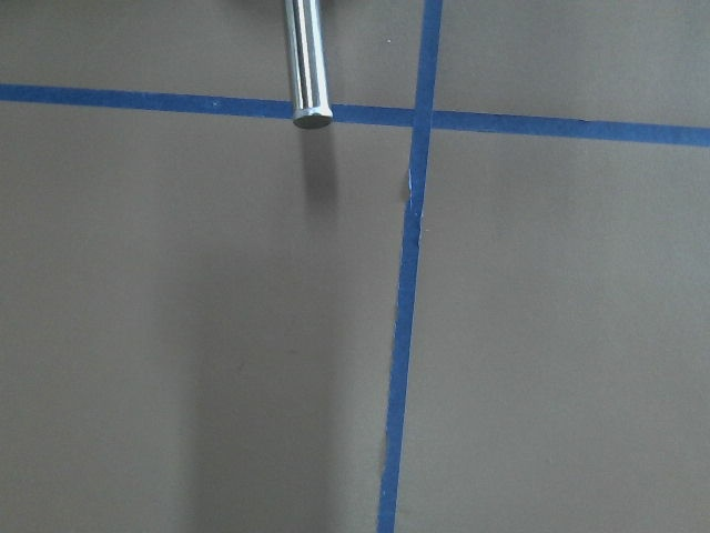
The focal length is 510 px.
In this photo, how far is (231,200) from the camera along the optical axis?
297 millimetres

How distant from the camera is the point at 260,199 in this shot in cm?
29.5

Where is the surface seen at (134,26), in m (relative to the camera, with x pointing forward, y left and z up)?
(0.296, 0.128, 0.138)

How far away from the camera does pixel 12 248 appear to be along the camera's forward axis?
0.308 m

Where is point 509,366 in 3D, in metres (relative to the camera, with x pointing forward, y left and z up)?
(0.289, -0.086, -0.058)

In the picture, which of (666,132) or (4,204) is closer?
(666,132)

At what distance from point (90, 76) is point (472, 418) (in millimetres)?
297

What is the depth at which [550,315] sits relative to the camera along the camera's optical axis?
286 millimetres

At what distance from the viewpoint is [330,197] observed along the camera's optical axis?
0.292 m

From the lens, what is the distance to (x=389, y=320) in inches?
11.53

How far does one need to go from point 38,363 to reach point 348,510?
0.207 metres

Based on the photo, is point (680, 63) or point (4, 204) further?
point (4, 204)

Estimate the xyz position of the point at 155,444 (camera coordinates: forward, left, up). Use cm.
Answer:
(30.7, 12.0, -10.8)

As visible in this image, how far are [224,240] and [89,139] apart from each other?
100mm

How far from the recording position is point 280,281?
0.974 ft

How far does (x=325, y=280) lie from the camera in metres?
0.295

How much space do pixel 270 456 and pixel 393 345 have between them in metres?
0.098

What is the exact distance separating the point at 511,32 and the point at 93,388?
12.47 inches

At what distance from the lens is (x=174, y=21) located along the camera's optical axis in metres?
0.294

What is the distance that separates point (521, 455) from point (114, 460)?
0.241 meters
